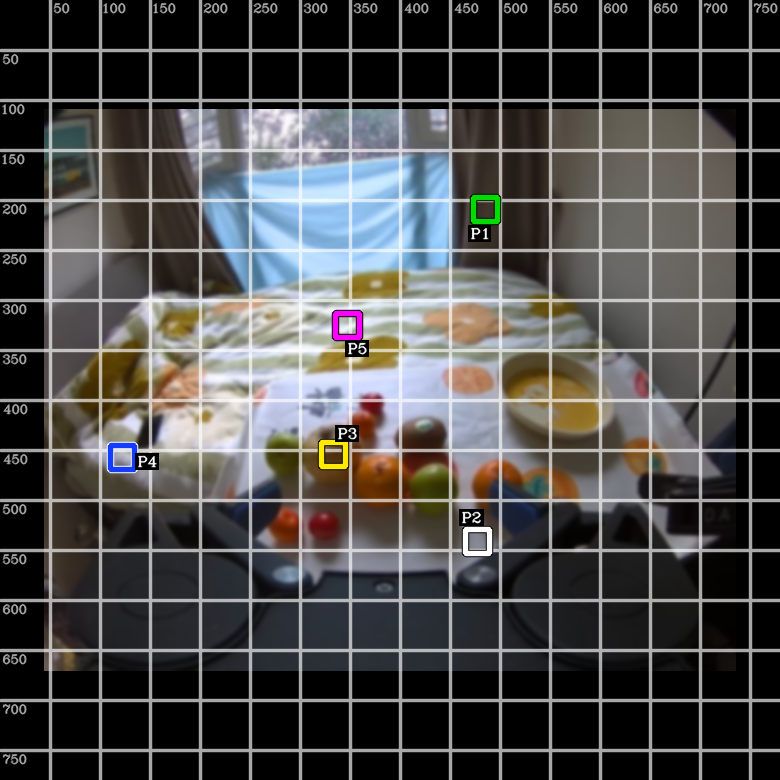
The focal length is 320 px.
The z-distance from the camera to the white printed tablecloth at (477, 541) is 310 mm.
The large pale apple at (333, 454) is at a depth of 343 mm.
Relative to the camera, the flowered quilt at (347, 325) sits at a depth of 1053 mm.
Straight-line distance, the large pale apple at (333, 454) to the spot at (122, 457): 700 mm.
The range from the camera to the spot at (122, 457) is 632 mm.
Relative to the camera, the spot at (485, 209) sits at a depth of 1267 mm.
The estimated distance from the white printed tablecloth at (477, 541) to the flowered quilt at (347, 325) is 882 mm.
